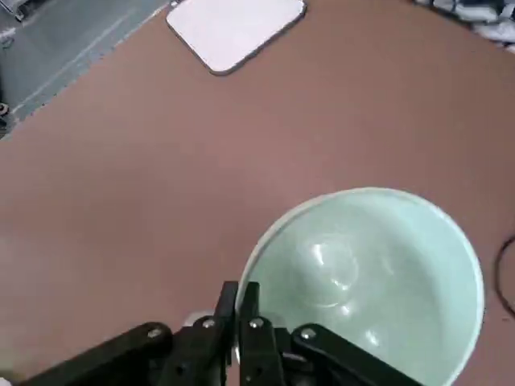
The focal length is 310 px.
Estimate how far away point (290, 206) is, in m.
0.479
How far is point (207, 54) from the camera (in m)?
0.674
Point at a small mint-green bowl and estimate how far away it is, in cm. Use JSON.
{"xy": [368, 263], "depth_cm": 17.5}
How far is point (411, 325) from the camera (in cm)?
16.5
